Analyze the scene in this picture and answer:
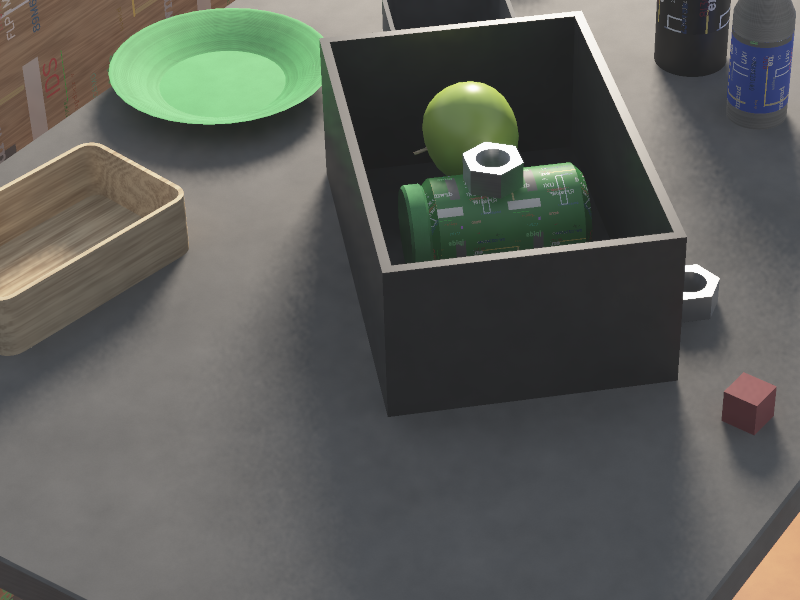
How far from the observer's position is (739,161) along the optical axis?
1716mm

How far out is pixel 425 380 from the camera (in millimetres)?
1468

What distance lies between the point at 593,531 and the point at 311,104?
0.546 metres

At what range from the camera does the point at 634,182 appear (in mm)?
1532

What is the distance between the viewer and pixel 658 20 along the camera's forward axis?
5.937 feet

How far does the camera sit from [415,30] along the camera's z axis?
1651mm

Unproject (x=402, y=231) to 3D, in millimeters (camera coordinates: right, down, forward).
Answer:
(2, -50, 1601)

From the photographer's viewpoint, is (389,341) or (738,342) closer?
(389,341)

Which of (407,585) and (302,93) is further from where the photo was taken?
(302,93)

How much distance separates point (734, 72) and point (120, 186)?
1.598 ft

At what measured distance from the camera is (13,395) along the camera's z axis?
1.509 metres

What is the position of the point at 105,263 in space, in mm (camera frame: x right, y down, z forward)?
(-210, -26, 1574)

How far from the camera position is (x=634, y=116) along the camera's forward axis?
1771mm

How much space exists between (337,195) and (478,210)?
0.139 metres

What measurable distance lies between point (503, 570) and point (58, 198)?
508mm

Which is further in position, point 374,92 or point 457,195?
point 374,92

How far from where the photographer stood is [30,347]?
5.088ft
